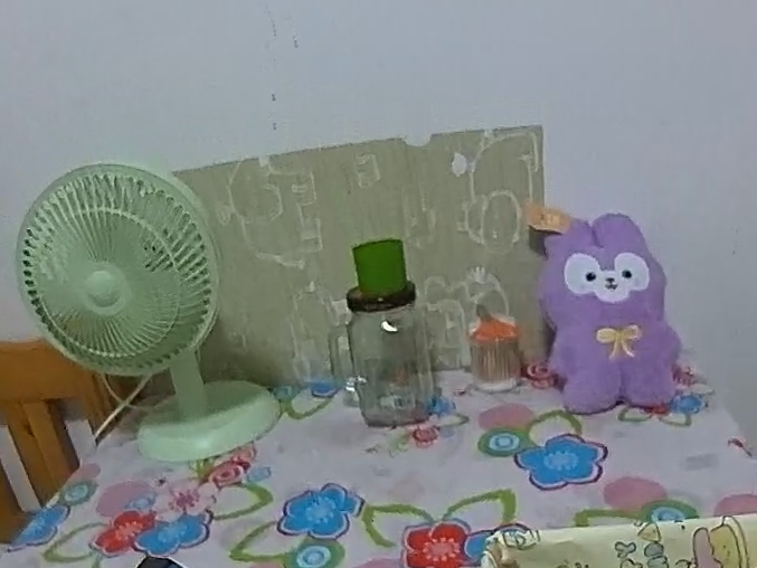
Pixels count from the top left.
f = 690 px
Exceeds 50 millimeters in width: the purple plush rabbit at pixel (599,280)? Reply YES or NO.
YES
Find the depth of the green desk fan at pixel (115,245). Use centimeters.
55 centimeters or so.
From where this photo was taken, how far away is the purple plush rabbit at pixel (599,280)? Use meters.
I'd say 0.70 meters.
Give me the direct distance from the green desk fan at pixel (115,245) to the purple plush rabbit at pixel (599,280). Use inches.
~19 inches
